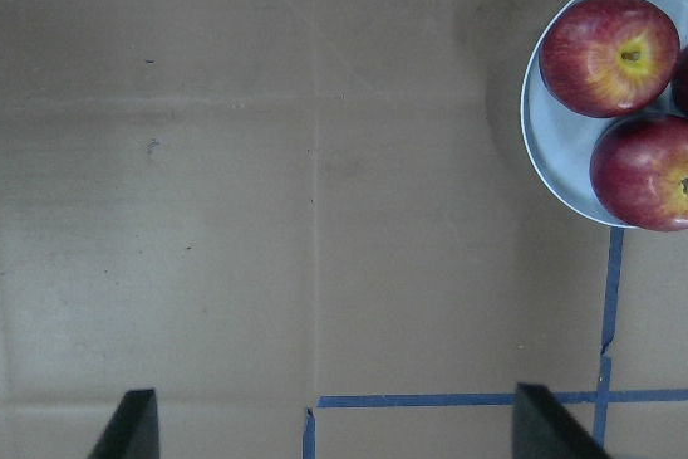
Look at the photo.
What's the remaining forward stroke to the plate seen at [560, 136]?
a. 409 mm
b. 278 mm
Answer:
b. 278 mm
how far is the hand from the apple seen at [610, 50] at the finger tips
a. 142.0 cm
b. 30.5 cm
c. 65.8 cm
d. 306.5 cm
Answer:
b. 30.5 cm
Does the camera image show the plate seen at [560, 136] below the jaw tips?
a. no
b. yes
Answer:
a. no
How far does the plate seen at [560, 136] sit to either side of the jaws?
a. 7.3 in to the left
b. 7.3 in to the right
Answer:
b. 7.3 in to the right
